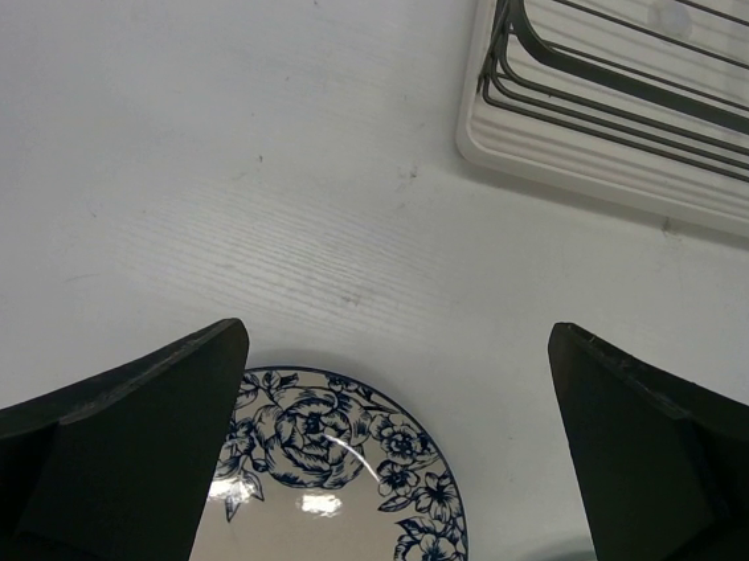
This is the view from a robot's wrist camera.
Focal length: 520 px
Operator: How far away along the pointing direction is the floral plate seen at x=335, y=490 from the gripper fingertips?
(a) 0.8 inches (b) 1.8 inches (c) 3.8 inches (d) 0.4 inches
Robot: (d)
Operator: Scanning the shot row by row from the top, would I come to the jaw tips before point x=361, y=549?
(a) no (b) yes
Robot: (b)
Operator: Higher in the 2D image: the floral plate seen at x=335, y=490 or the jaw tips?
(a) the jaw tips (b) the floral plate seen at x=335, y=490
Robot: (a)
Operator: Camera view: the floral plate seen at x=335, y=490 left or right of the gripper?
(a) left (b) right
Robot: (a)
